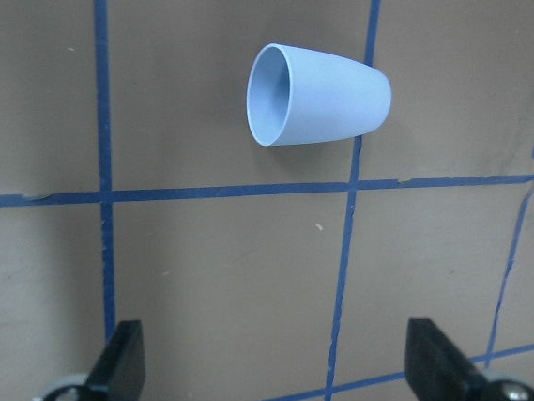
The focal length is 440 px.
Aim at the cup image vertical direction ... Up.
gripper lateral delta to the cup ... Right 3.3 centimeters.
forward distance from fingertips along the approach axis to the cup ... 18.9 centimeters.
